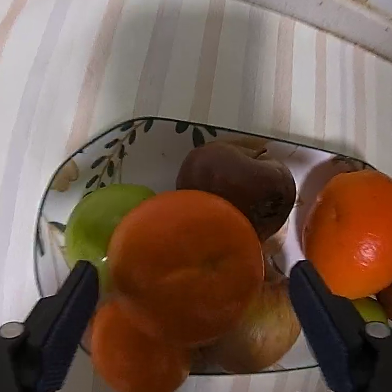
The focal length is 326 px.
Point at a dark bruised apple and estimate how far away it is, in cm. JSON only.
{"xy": [236, 189], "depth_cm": 15.2}
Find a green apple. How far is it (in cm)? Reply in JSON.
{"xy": [97, 220], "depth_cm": 15.4}
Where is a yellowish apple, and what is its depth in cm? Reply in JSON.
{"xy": [267, 326], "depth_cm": 15.4}
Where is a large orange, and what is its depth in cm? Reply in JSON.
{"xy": [183, 263], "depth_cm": 10.8}
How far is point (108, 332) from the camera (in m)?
0.135
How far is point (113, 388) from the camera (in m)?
0.136
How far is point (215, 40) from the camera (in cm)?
23.5
